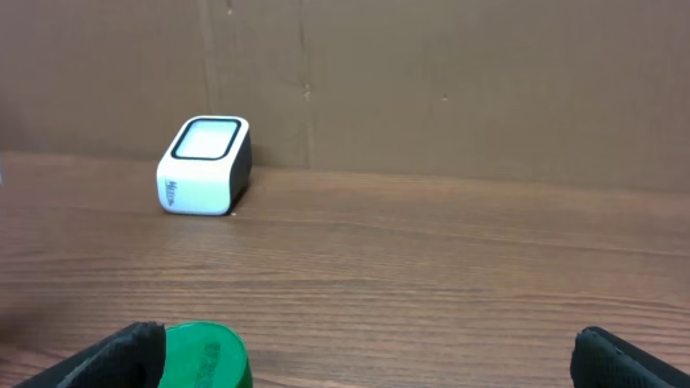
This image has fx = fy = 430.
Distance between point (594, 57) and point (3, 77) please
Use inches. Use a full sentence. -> Measured point to point, point (594, 57) and point (3, 77) are 33.9in apart.
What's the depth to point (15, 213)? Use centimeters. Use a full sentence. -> The depth of point (15, 213) is 54.0cm.
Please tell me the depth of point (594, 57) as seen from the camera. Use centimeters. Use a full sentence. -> The range from the camera to point (594, 57) is 51.2cm.
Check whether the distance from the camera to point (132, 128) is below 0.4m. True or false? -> false
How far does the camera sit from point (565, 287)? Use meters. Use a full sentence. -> The distance between the lens and point (565, 287) is 0.391m.
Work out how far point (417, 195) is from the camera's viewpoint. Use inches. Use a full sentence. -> Point (417, 195) has a depth from the camera of 22.1in.
